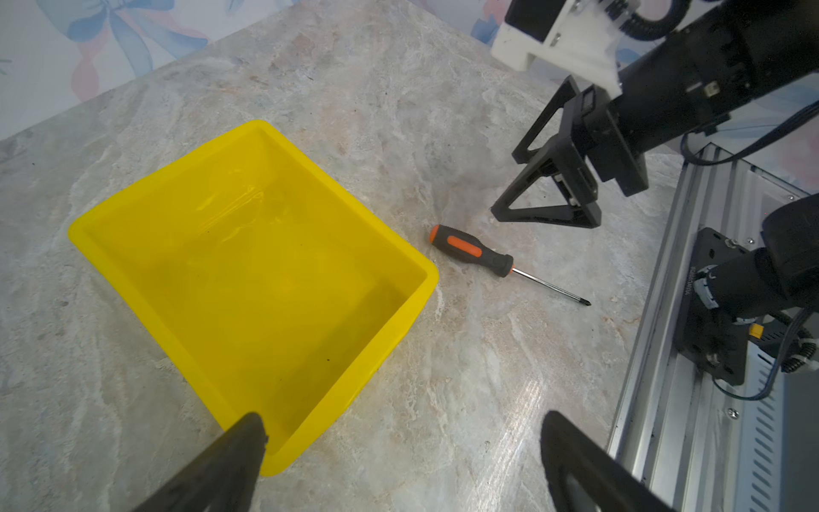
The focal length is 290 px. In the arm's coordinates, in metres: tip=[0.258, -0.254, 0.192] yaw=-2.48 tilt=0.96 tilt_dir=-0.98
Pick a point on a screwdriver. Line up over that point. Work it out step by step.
Screwdriver: at (456, 242)
Spot straight below the gripper: (381, 426)
Offset right in the image ≈ 0.076 m
Offset up in the image ≈ 0.165 m
Image right, in the arm's axes = (cos(yaw), sin(yaw)) = (cos(-2.48), sin(-2.48)) = (-0.789, -0.614)
Image up, in the arm's axes = (-sin(yaw), cos(yaw)) = (0.614, -0.789)
Move = offset right * image right + offset up * image up = 0.076 * (-0.789, -0.614) + 0.165 * (0.614, -0.789) = (0.041, -0.177) m
Target = tip + move = (0.258, -0.254) + (0.041, -0.177) = (0.299, -0.431) m
Length of the move = sqrt(0.041^2 + (-0.177)^2) = 0.182 m
Lined up before the move (within 0.02 m)? 0.182 >= 0.02, so no
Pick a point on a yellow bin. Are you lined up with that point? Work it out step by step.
Yellow bin: at (277, 290)
Spot straight below the gripper: (381, 426)
Offset right in the image ≈ -0.108 m
Offset up in the image ≈ 0.113 m
Image right, in the arm's axes = (cos(yaw), sin(yaw)) = (cos(-2.48), sin(-2.48)) = (-0.789, -0.614)
Image up, in the arm's axes = (-sin(yaw), cos(yaw)) = (0.614, -0.789)
Move = offset right * image right + offset up * image up = -0.108 * (-0.789, -0.614) + 0.113 * (0.614, -0.789) = (0.155, -0.023) m
Target = tip + move = (0.258, -0.254) + (0.155, -0.023) = (0.413, -0.277) m
Length of the move = sqrt(0.155^2 + (-0.023)^2) = 0.157 m
Lined up (within 0.02 m)? 0.157 >= 0.02, so no
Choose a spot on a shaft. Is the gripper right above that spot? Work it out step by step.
Shaft: at (516, 271)
Spot straight below the gripper: (381, 426)
Offset right in the image ≈ 0.156 m
Offset up in the image ≈ 0.150 m
Image right, in the arm's axes = (cos(yaw), sin(yaw)) = (cos(-2.48), sin(-2.48)) = (-0.789, -0.614)
Image up, in the arm's axes = (-sin(yaw), cos(yaw)) = (0.614, -0.789)
Move = offset right * image right + offset up * image up = 0.156 * (-0.789, -0.614) + 0.150 * (0.614, -0.789) = (-0.031, -0.214) m
Target = tip + move = (0.258, -0.254) + (-0.031, -0.214) = (0.227, -0.468) m
Length of the move = sqrt((-0.031)^2 + (-0.214)^2) = 0.216 m
Lined up (within 0.02 m)? 0.216 >= 0.02, so no
